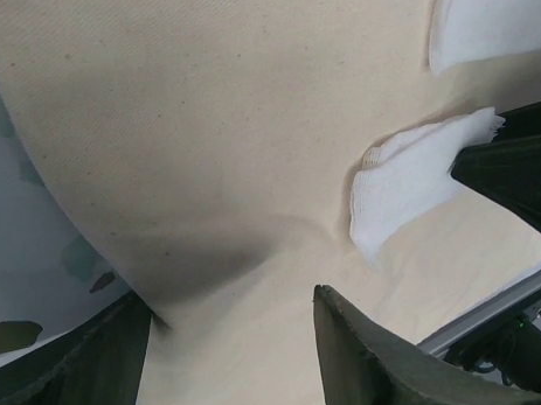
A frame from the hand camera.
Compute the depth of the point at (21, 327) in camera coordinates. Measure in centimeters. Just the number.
12.6
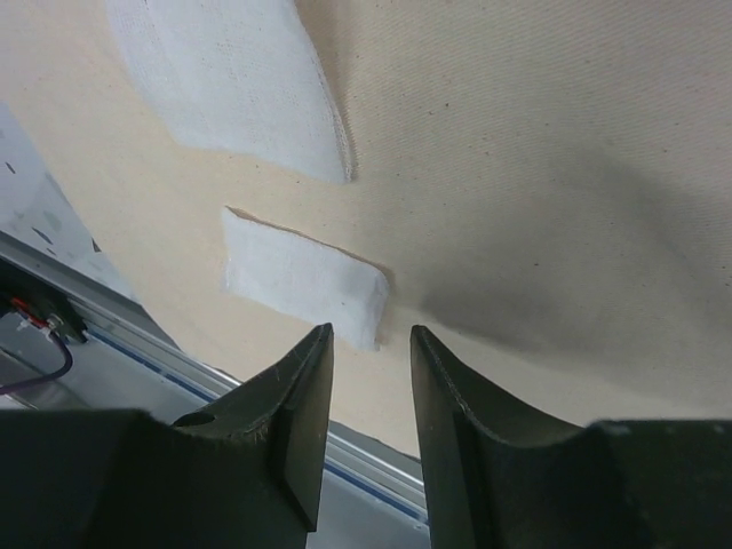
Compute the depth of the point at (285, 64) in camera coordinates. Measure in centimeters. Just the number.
10.9
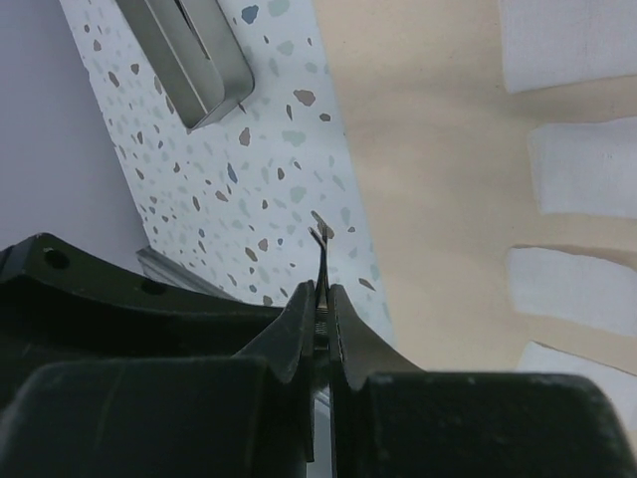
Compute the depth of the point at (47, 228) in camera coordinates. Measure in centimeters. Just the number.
56.1
